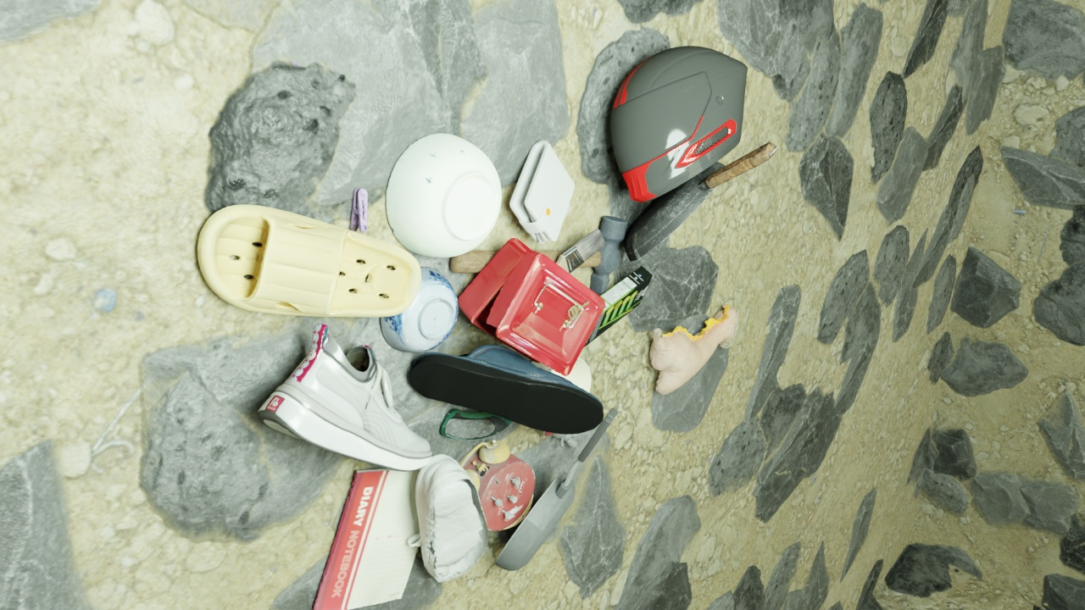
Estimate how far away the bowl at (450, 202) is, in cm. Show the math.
Edges: (442, 132), (442, 258)
True size across the view: about 15.2 cm
Size in the image = 258 - 132 = 126 px
Focal length: about 780 px
Depth = focal length * true size / size in the image = 780 * 15.2 / 126 = 94.1 cm
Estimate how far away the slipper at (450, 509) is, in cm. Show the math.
Edges: (441, 453), (458, 577)
True size across the view: about 17.3 cm
Size in the image = sqrt((458 - 441)^2 + (577 - 453)^2) = 125 px
Depth = focal length * true size / size in the image = 780 * 17.3 / 125 = 108.0 cm
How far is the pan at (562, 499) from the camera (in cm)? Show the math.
Edges: (616, 411), (500, 567)
True size across the view: about 29.3 cm
Size in the image = sqrt((616 - 500)^2 + (567 - 411)^2) = 194 px
Depth = focal length * true size / size in the image = 780 * 29.3 / 194 = 117.8 cm
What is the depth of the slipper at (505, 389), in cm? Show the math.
Edges: (410, 362), (603, 418)
True size across the view: about 27.0 cm
Size in the image = sqrt((603 - 410)^2 + (418 - 362)^2) = 201 px
Depth = focal length * true size / size in the image = 780 * 27.0 / 201 = 104.8 cm
